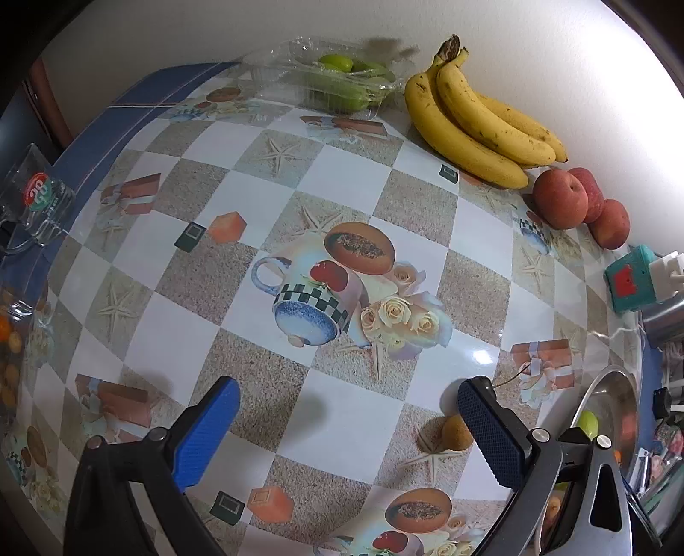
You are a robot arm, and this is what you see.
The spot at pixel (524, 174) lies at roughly 21.9cm from the camera.
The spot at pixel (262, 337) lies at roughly 16.6cm from the camera.
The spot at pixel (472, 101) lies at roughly 18.4cm from the camera.
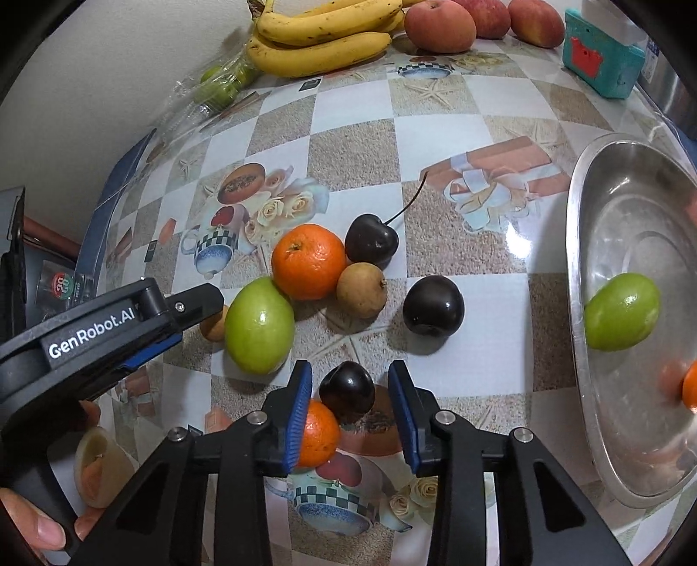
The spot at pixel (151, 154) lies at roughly 31.9cm from the camera.
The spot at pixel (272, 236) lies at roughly 17.5cm from the camera.
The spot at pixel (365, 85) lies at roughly 18.1cm from the camera.
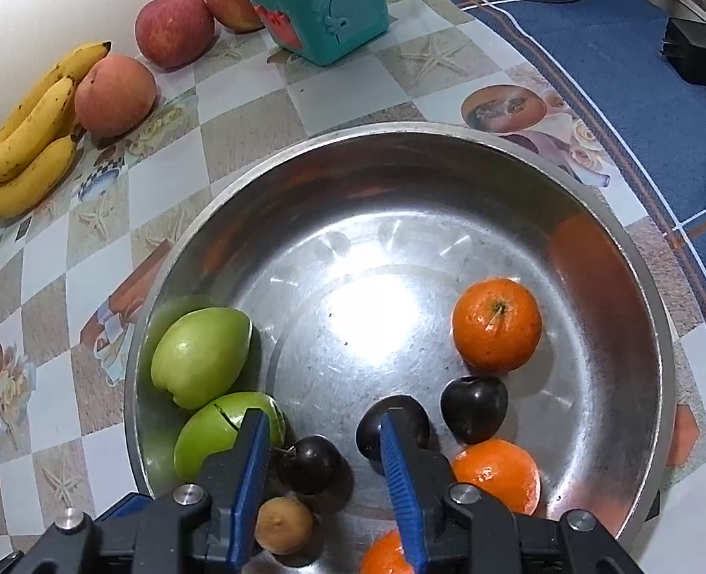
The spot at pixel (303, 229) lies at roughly 20.0cm from the camera.
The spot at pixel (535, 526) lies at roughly 6.8cm from the camera.
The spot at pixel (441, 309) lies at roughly 17.7cm from the camera.
